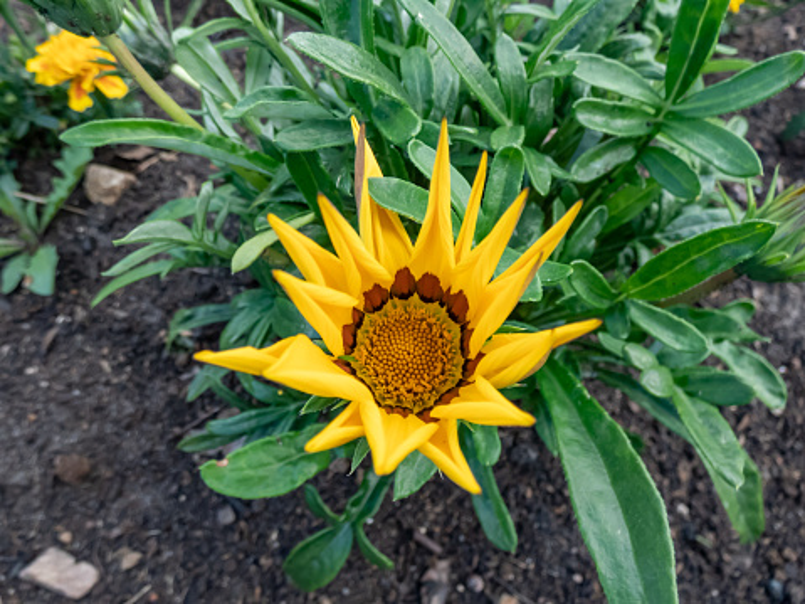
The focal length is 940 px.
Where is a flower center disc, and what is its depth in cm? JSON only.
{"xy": [409, 354], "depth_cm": 18.7}
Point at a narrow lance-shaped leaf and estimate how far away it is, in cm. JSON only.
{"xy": [168, 142], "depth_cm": 20.0}
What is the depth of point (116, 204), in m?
0.324
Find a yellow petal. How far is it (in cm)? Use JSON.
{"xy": [437, 221], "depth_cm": 16.5}
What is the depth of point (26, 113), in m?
0.322
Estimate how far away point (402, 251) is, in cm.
17.8
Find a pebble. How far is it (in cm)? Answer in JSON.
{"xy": [106, 184], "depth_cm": 32.2}
